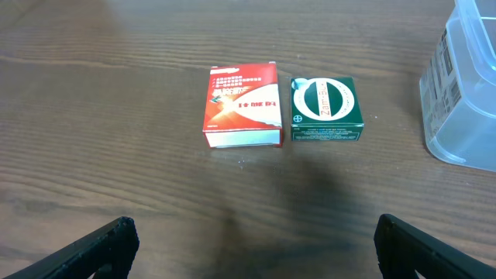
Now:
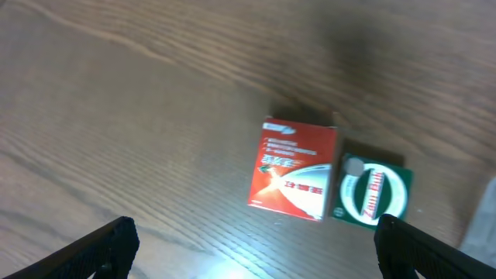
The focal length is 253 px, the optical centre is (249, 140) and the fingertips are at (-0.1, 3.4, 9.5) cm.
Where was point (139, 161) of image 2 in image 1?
[84, 143]
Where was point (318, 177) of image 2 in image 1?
[269, 93]
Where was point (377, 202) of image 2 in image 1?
[329, 103]
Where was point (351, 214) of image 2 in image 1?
[310, 117]
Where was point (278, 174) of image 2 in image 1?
[230, 100]
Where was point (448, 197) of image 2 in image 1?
[393, 101]
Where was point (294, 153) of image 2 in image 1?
[241, 83]
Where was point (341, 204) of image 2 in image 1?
[298, 111]
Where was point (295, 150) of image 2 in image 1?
[242, 81]
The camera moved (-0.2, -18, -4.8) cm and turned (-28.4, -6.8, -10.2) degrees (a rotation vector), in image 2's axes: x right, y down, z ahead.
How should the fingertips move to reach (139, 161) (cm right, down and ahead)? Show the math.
Same point in image 1: (84, 143)
Lens distortion: small
With the camera's turn undone = (84, 143) rotated by (28.4, 6.8, 10.2) degrees = (117, -19)
Disparity in y = -19 - 161 = -180 px
Pixels from centre = -19 - 140 = -159 px
Depth = (focal length * move down - pixels from centre * move ahead) / disparity = (253 * (-18) - (-159) * (-4.8)) / (-180) = (-4554 - 763.2) / (-180) = -5317.2 / (-180) = 29.5 cm
Right of the camera = (x - centre x) * depth / focal length = (139 - 249) * 29.5 / 253 = -12.8 cm
Down from the camera = (y - centre y) * depth / focal length = (161 - 140) * 29.5 / 253 = 2.4 cm
Offset = (right, down, depth) - fingertips = (-12.8, 2.4, 29.5) - (-0.1, 3.4, 9.5) = (-12.7, -1.0, 20.0) cm
Would closing now pinch that exact spot? no
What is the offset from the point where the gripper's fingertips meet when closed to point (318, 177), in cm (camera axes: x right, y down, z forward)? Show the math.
Same point in image 1: (269, 93)
Lens distortion: small
With the camera's turn undone = (269, 93) rotated by (28.4, 6.8, 10.2) degrees = (333, -57)
Disparity in y = -57 - 177 = -234 px
Pixels from centre = -57 - 140 = -197 px
Depth = (focal length * move down - pixels from centre * move ahead) / disparity = (253 * (-18) - (-197) * (-4.8)) / (-234) = (-4554 - 945.6) / (-234) = -5499.6 / (-234) = 23.5 cm
Right of the camera = (x - centre x) * depth / focal length = (318 - 249) * 23.5 / 253 = 6.4 cm
Down from the camera = (y - centre y) * depth / focal length = (177 - 140) * 23.5 / 253 = 3.4 cm
Offset = (right, down, depth) - fingertips = (6.4, 3.4, 23.5) - (-0.1, 3.4, 9.5) = (6.5, 0.0, 14.0) cm
Would closing now pinch that exact spot? no
